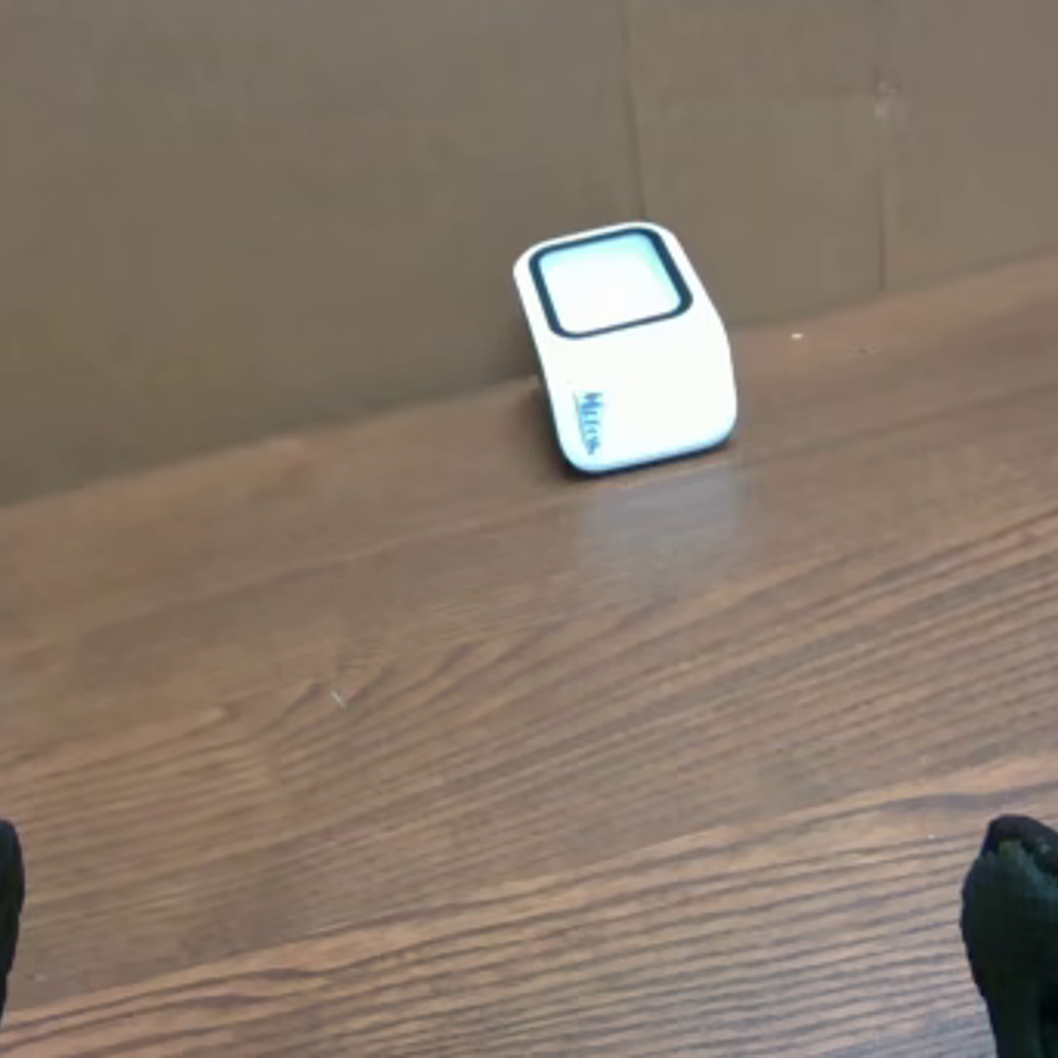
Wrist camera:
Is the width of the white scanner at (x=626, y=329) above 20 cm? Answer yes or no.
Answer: No
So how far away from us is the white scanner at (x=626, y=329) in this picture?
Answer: 48.8 cm
